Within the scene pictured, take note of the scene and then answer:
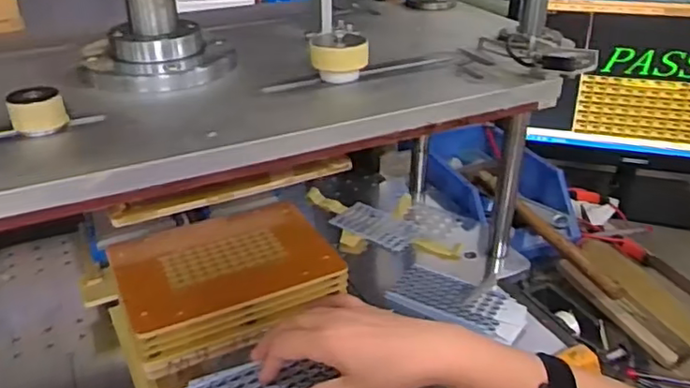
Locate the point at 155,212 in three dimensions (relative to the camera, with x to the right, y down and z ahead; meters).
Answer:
(-0.141, 0.014, 0.459)

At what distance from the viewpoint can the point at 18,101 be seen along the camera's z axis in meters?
0.417

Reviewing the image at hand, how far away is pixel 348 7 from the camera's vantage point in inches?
29.57

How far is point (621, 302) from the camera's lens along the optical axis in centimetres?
73.4

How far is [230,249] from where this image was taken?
60.9cm

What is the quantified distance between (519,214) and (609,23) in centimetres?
32.6

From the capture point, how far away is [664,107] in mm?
919

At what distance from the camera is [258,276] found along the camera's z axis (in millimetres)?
573

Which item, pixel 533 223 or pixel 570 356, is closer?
pixel 570 356

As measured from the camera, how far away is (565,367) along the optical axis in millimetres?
446

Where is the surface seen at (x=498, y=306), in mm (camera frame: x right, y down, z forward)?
(161, 118, 642)

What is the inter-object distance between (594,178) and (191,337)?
788mm

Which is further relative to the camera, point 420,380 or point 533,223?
point 533,223

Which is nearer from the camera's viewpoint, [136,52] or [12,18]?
[136,52]

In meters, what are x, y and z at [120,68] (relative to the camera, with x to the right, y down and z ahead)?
(-0.193, -0.107, 0.529)

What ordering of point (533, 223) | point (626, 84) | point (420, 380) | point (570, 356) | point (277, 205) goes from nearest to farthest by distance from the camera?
1. point (420, 380)
2. point (570, 356)
3. point (277, 205)
4. point (533, 223)
5. point (626, 84)

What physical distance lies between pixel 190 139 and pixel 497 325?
14.72 inches

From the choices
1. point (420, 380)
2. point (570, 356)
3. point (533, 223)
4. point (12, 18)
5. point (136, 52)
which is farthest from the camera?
point (12, 18)

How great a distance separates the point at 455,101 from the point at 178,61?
24.3 centimetres

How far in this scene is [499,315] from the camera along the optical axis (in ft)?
2.074

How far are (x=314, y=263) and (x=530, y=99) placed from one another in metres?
0.245

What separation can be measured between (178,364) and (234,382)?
7.7 centimetres

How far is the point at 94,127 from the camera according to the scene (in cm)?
43.9
